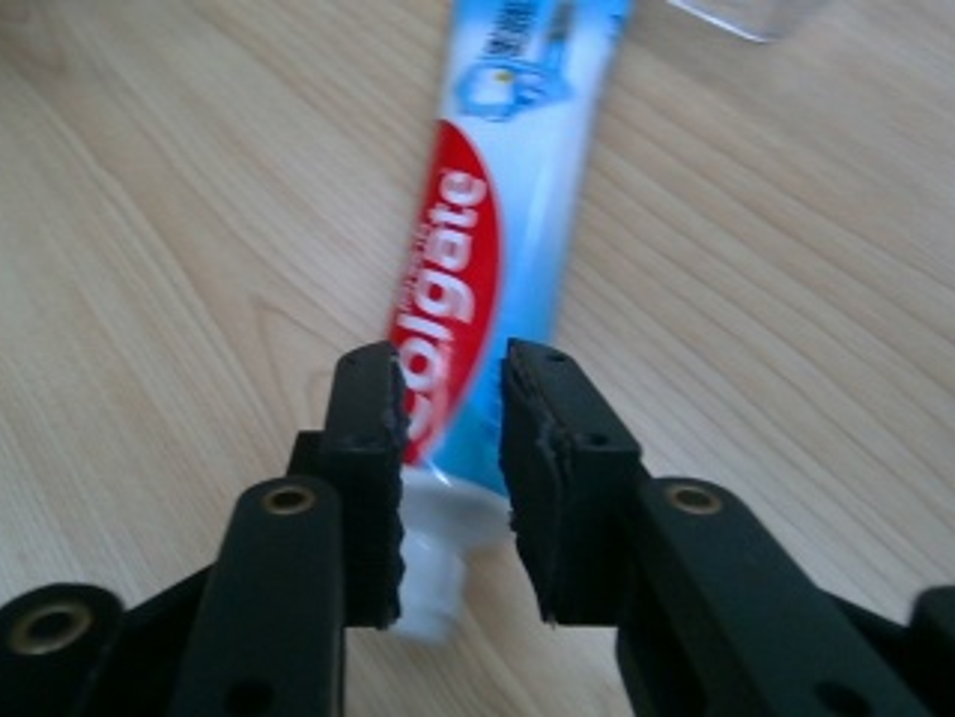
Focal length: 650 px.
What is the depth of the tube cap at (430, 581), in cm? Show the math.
True size ~ 1.9 cm
Edges: (426, 641), (434, 536)
Size in pixels = sqrt((434 - 426)**2 + (641 - 536)**2) = 105 px
Depth = focal length * true size / size in pixels = 650 * 1.9 / 105 = 11.8 cm
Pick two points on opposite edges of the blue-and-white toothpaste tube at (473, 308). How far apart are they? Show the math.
True size ~ 3.4 cm
Edges: (401, 291), (549, 326)
Size in pixels = sqrt((549 - 401)**2 + (326 - 291)**2) = 152 px
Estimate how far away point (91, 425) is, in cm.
17.7
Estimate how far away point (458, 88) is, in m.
0.181
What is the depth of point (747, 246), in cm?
17.5
